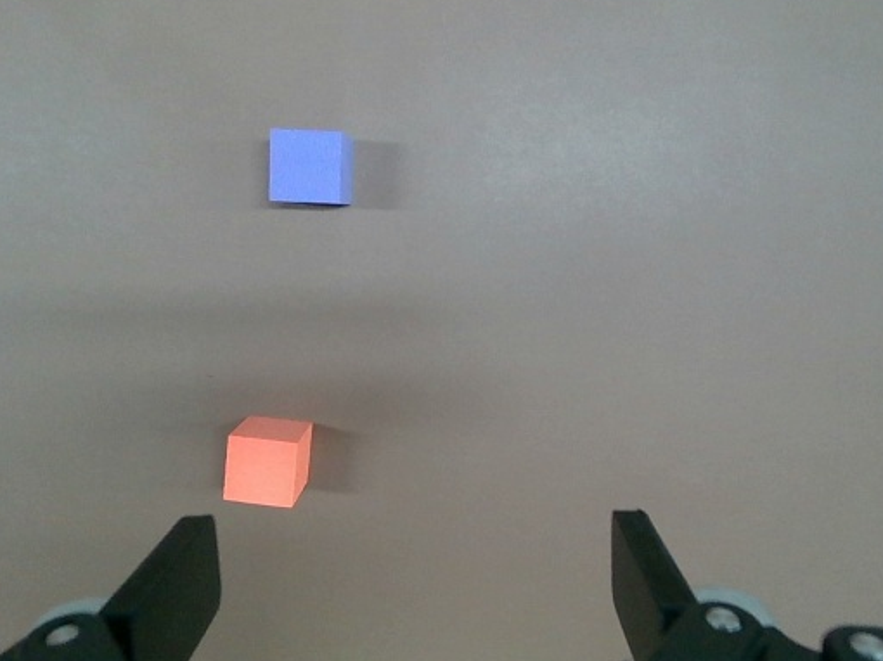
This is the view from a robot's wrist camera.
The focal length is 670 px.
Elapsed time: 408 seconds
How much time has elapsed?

408 seconds

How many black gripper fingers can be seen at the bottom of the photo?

There are two black gripper fingers.

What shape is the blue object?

The blue object is shaped like a cube.

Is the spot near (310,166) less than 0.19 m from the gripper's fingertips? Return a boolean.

False

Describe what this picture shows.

A blue block and an orange block sit apart on a plain grey surface, with two black gripper fingers reaching in at the bottom corners.

